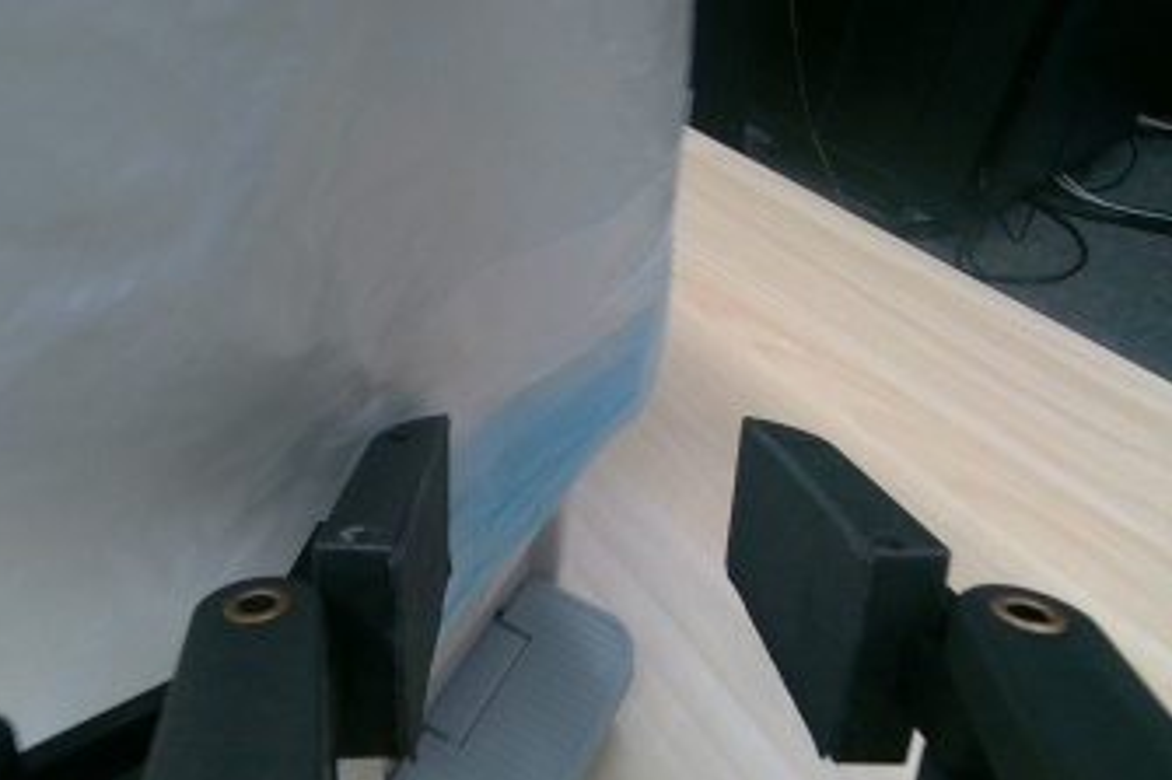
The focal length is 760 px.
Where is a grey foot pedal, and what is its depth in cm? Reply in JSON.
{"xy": [519, 711], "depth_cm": 21.9}
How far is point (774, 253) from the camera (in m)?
0.369
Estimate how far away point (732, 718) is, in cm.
21.8
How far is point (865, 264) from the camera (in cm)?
36.1
